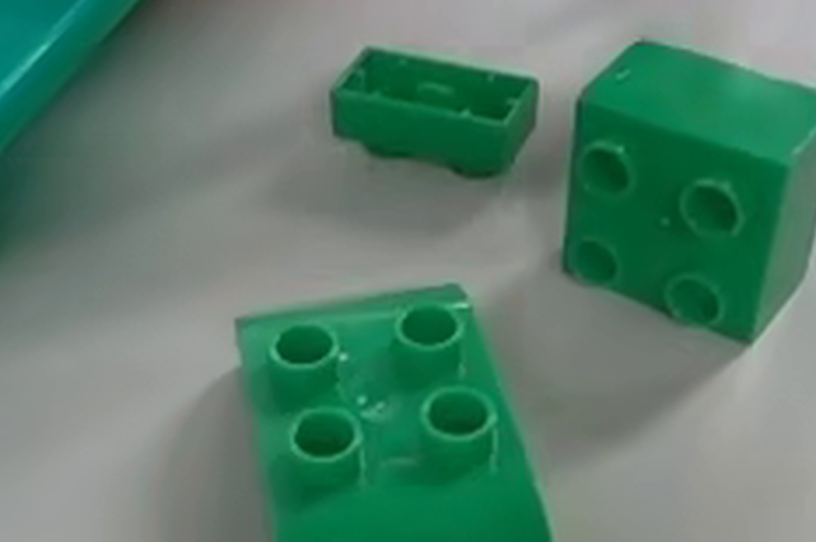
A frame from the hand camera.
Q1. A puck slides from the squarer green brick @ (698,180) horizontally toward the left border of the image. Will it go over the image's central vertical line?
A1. Yes

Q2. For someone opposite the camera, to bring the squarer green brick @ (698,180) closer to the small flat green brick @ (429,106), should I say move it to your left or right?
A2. Right

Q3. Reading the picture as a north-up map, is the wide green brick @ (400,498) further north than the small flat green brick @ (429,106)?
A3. No

